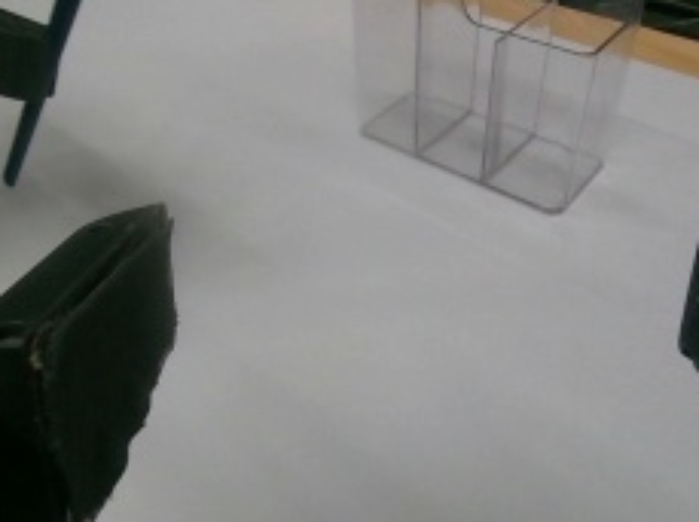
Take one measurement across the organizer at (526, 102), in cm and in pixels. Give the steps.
Real size ≈ 13.2 cm
Edge pixels: (356, 41), (619, 96)
Size in the image = √((619 - 356)² + (96 - 41)²) = 269 px
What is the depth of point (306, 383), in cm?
25.3
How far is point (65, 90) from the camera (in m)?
0.433
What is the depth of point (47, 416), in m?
0.063
